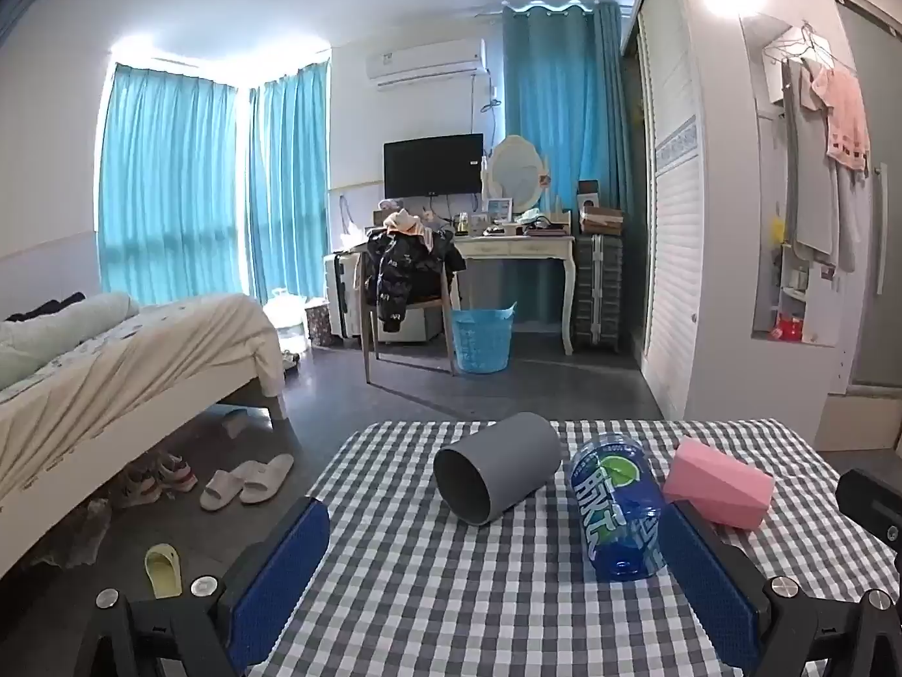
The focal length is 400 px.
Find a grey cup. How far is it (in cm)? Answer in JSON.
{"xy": [498, 466], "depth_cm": 30.9}
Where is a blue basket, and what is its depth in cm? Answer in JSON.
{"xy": [480, 331], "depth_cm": 204.5}
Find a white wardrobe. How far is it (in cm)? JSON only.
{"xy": [671, 120], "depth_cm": 125.0}
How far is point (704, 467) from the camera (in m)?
0.29
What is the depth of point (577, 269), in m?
2.24
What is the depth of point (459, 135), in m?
2.35
